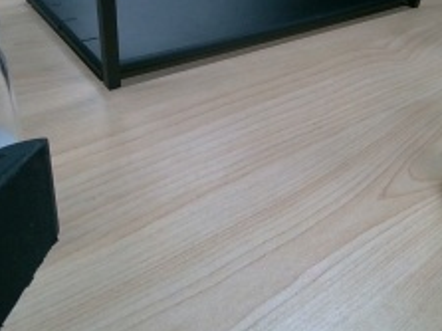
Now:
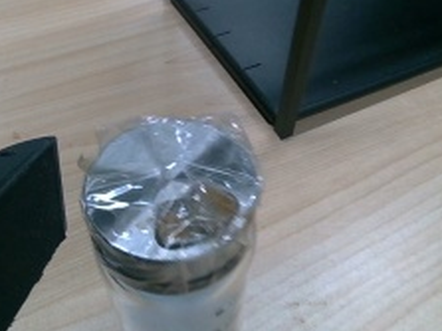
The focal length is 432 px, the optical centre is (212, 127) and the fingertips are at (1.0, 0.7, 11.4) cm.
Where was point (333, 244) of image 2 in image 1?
[140, 156]
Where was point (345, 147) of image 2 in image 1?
[168, 93]
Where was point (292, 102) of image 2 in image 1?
[110, 49]
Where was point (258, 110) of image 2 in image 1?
[93, 71]
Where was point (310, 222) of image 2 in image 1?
[122, 142]
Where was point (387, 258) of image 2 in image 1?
[188, 162]
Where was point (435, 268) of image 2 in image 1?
[230, 167]
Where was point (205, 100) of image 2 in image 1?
[44, 67]
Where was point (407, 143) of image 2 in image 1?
[225, 88]
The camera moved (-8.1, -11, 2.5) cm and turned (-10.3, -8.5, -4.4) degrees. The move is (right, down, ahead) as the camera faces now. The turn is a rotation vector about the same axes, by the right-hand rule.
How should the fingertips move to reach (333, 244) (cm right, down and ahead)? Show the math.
Match in image 1: (140, 156)
Lens distortion: small
Without the rotation = (140, 156) rotated by (10.3, 8.5, 4.4) degrees = (206, 75)
Shift in y = 75 - 244 = -169 px
Pixels from centre = 75 - 127 = -52 px
Depth = (focal length · move down - pixels from centre · move ahead) / shift = (432 · (-11) - (-52) · 2.5) / (-169) = (-4752 - (-130)) / (-169) = -4622 / (-169) = 27.3 cm
Right of the camera = (x - centre x) · depth / focal length = (333 - 212) · 27.3 / 432 = 7.6 cm
Down from the camera = (y - centre y) · depth / focal length = (244 - 127) · 27.3 / 432 = 7.4 cm
From the fingertips = (right, down, depth) - fingertips = (7.6, 7.4, 27.3) - (1.0, 0.7, 11.4) = (6.6, 6.7, 15.9) cm
Would the fingertips close on that exact spot? no
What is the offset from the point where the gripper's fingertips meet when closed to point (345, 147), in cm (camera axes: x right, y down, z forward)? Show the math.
Match in image 1: (168, 93)
Lens distortion: small
Without the rotation = (168, 93) rotated by (10.3, 8.5, 4.4) degrees = (238, 12)
Shift in y = 12 - 147 = -135 px
Pixels from centre = 12 - 127 = -115 px
Depth = (focal length · move down - pixels from centre · move ahead) / shift = (432 · (-11) - (-115) · 2.5) / (-135) = (-4752 - (-287.5)) / (-135) = -4464.5 / (-135) = 33.1 cm
Right of the camera = (x - centre x) · depth / focal length = (345 - 212) · 33.1 / 432 = 10.2 cm
Down from the camera = (y - centre y) · depth / focal length = (147 - 127) · 33.1 / 432 = 1.5 cm
From the fingertips = (right, down, depth) - fingertips = (10.2, 1.5, 33.1) - (1.0, 0.7, 11.4) = (9.2, 0.8, 21.7) cm
Would the fingertips close on that exact spot? no
